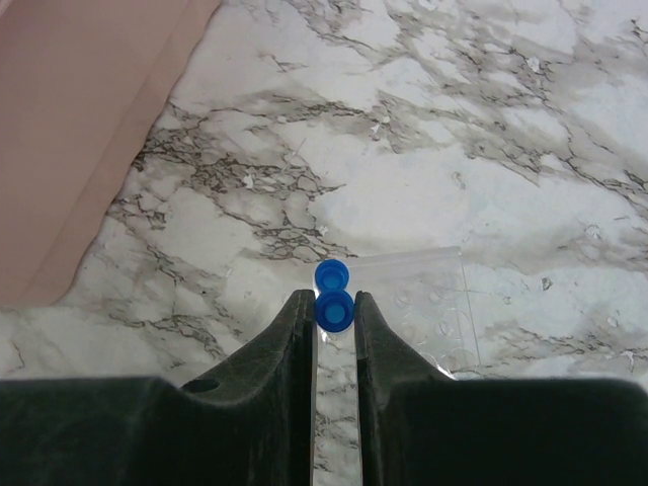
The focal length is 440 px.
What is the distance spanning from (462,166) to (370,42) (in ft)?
0.358

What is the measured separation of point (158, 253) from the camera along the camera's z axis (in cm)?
26.1

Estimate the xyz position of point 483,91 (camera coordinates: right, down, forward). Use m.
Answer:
(0.105, -0.099, 0.282)

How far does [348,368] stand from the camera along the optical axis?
235 millimetres

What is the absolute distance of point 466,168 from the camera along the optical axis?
0.266m

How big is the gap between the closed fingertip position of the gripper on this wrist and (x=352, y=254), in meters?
0.107

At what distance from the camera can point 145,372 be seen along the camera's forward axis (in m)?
0.241

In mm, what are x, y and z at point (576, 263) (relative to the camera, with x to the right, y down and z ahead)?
(147, 12, 245)

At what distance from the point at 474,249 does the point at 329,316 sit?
14.4 cm

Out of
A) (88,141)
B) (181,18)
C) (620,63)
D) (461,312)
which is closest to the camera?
(88,141)

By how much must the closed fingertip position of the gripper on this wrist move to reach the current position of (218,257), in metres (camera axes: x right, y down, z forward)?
(-0.065, -0.011, 0.109)

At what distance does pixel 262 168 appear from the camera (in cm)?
27.3

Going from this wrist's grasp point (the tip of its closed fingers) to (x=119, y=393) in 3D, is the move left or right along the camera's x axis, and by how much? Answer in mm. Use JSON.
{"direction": "left", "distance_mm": 20}

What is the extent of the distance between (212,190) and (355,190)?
0.087 m

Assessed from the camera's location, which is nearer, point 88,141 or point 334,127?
point 88,141

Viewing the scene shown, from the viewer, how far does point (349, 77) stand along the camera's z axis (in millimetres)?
290

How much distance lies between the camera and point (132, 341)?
24.7cm

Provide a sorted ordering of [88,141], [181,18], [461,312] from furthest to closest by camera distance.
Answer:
1. [181,18]
2. [461,312]
3. [88,141]

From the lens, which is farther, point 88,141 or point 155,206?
point 155,206

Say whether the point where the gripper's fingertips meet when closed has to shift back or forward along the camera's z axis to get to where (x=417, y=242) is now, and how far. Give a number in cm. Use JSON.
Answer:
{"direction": "forward", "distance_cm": 10.5}

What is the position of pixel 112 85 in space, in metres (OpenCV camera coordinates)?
(-0.103, -0.077, 0.222)

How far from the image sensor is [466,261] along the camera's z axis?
0.249 m

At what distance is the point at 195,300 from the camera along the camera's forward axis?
251 millimetres

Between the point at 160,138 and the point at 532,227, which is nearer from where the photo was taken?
the point at 532,227

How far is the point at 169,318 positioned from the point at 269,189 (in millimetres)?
93

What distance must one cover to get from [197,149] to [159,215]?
0.156 ft
